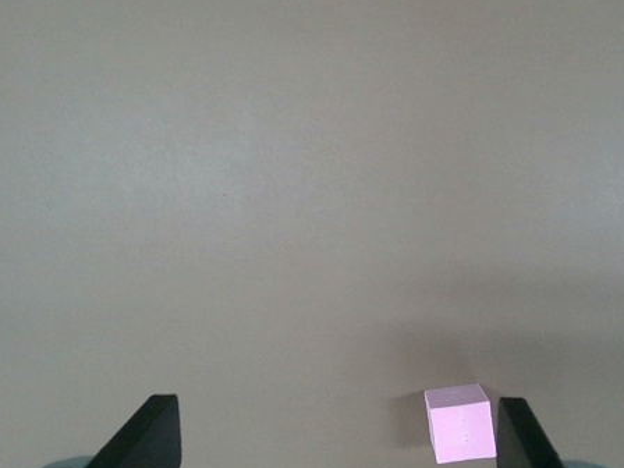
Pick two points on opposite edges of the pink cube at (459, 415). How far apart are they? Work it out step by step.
Real span ≈ 7.6 cm
Edges: (456, 386), (464, 459)
Apparent span = sqrt((464 - 456)^2 + (459 - 386)^2) = 73 px
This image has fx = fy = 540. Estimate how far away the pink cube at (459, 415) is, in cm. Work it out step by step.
Depth = focal length * real span / apparent span = 540 * 7.6 / 73 = 56.2 cm
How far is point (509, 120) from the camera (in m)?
0.619
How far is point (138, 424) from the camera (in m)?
0.131
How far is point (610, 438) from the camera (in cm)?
62.6
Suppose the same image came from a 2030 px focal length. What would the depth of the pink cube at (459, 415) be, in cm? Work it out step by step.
Depth = focal length * real span / apparent span = 2030 * 7.6 / 73 = 211.3 cm
